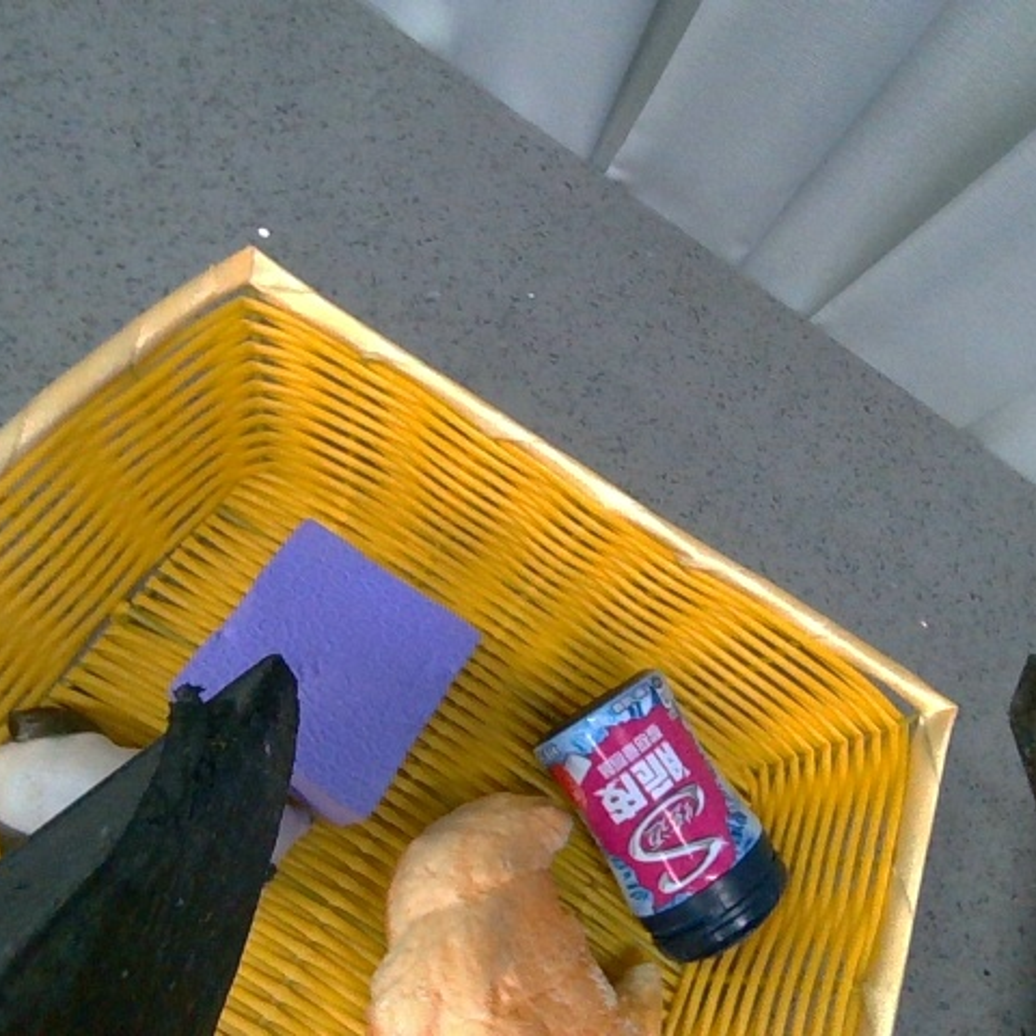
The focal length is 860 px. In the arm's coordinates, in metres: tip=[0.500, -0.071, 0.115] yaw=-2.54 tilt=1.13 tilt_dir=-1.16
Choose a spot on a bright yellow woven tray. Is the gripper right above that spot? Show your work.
Bright yellow woven tray: pixel (63, 570)
Spot straight below the gripper: (345, 920)
Gap right in the picture ~ -0.098 m
Gap up in the picture ~ 0.082 m
Picture right, in the arm's axes = (cos(yaw), sin(yaw)) = (cos(-2.54), sin(-2.54)) = (-0.824, -0.566)
Picture up, in the arm's axes = (-sin(yaw), cos(yaw)) = (0.566, -0.824)
Move = gap right * picture right + gap up * picture up = -0.098 * (-0.824, -0.566) + 0.082 * (0.566, -0.824) = (0.127, -0.012) m
Goal = tip + move = (0.500, -0.071) + (0.127, -0.012) = (0.627, -0.083) m
Distance to move = sqrt(0.127**2 + (-0.012)**2) = 0.128 m
Lined up (within 0.02 m)? 0.128 >= 0.02, so no
